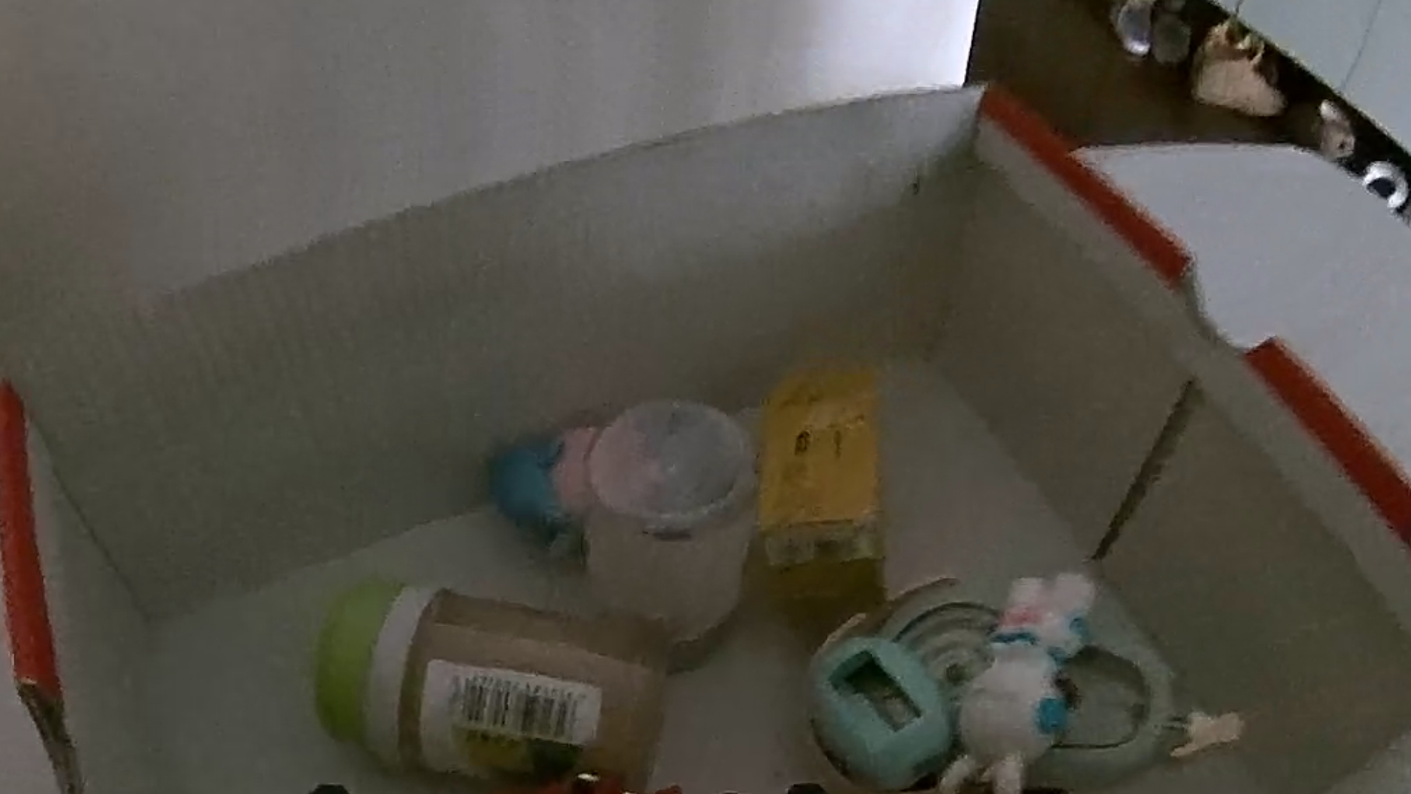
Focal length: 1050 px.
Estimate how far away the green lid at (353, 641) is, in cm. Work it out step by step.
Physical size ≈ 3.7 cm
Edges: (331, 732), (369, 580)
Size in pixels = √((369 − 331)² + (732 − 580)²) = 157 px
Distance from the camera = focal length × physical size ÷ size in pixels = 1050 × 3.7 ÷ 157 = 24.7 cm
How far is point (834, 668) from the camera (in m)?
0.24
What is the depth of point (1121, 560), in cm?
27.4
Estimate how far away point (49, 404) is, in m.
0.21
